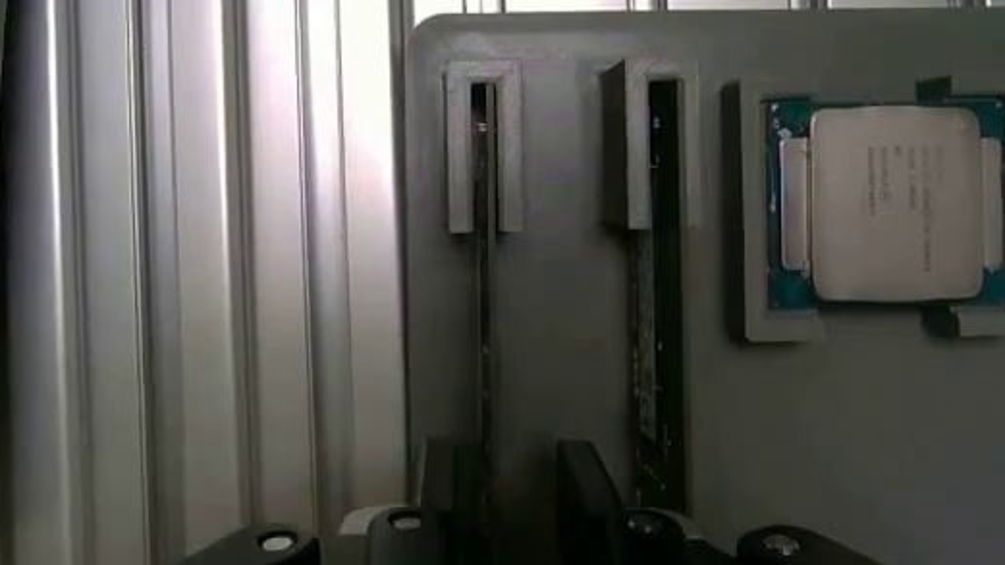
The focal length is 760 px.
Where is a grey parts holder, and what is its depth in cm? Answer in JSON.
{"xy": [886, 436], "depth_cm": 17.5}
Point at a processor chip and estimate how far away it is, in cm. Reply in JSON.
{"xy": [896, 186], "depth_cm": 16.3}
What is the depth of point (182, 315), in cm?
18.5
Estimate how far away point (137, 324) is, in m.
0.18
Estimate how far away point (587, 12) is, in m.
0.18
